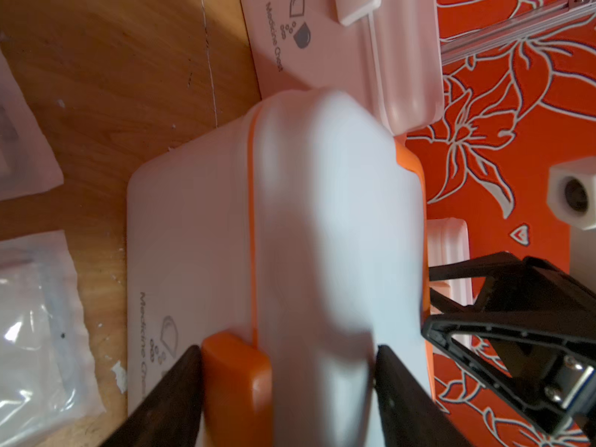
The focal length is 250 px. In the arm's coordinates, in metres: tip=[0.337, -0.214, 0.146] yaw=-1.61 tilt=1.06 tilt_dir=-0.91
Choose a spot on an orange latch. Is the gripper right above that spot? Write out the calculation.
Orange latch: pixel (237, 387)
Going straight down, the gripper lands at: (293, 358)
Error right in the image: about -0.026 m
Error up in the image: about 0.000 m
Image right, in the arm's axes = (cos(yaw), sin(yaw)) = (cos(-1.61), sin(-1.61)) = (-0.039, -0.999)
Image up, in the arm's axes = (-sin(yaw), cos(yaw)) = (0.999, -0.039)
Move = error right * image right + error up * image up = -0.026 * (-0.039, -0.999) + 0.000 * (0.999, -0.039) = (0.001, 0.026) m
Goal = tip + move = (0.337, -0.214) + (0.001, 0.026) = (0.338, -0.188) m
Distance to move = sqrt(0.001^2 + 0.026^2) = 0.026 m
Lined up (within 0.02 m)? 0.026 >= 0.02, so no
